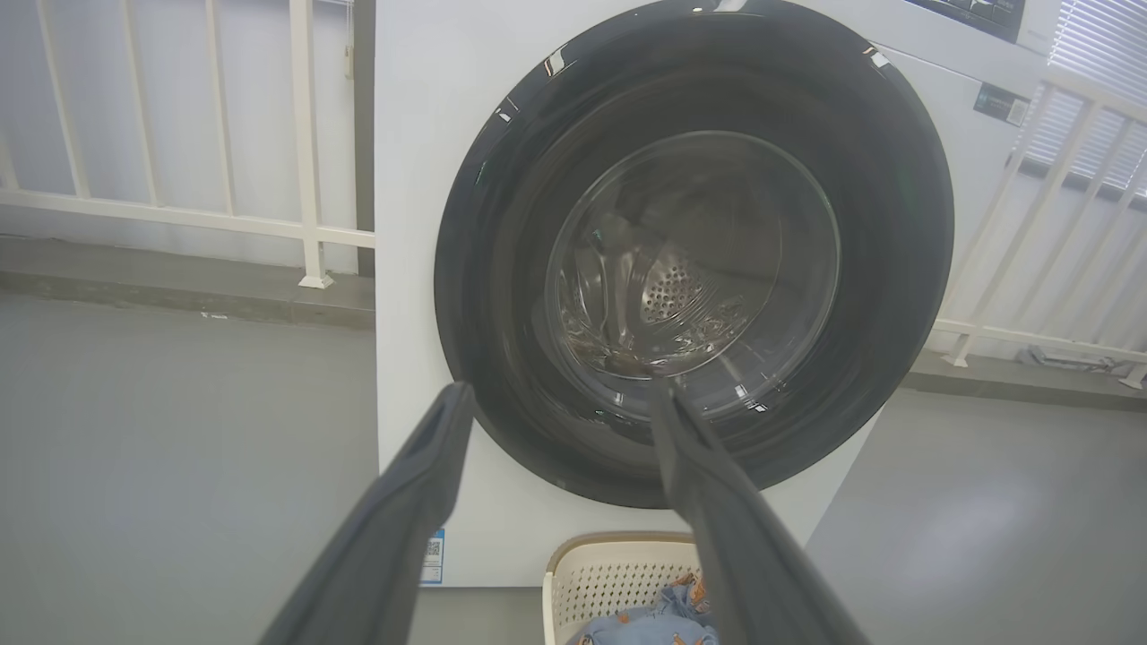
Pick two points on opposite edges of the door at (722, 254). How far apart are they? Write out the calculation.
Actual size ≈ 45.1 cm
Edge pixels: (435, 254), (951, 254)
Apparent size = 951 − 435 = 516 px
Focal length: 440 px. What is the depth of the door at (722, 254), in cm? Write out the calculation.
Depth = focal length × actual size / apparent size = 440 × 45.1 / 516 = 38.5 cm
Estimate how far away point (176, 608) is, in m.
0.490
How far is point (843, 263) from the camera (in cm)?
41.4
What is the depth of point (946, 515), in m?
0.891
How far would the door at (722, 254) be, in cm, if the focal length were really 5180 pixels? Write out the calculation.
Depth = focal length × actual size / apparent size = 5180 × 45.1 / 516 = 452.7 cm
